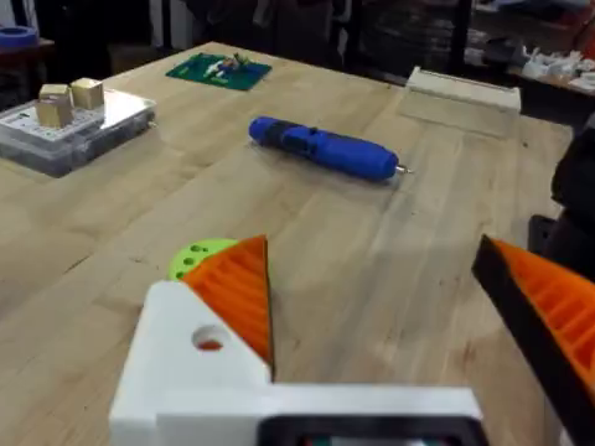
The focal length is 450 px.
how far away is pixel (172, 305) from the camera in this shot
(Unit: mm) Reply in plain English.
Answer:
In camera coordinates, pixel (172, 305) has a depth of 118 mm.
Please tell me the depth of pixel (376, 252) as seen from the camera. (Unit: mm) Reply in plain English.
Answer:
The range from the camera to pixel (376, 252) is 468 mm.
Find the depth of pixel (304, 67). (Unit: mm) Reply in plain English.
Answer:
The range from the camera to pixel (304, 67) is 963 mm.
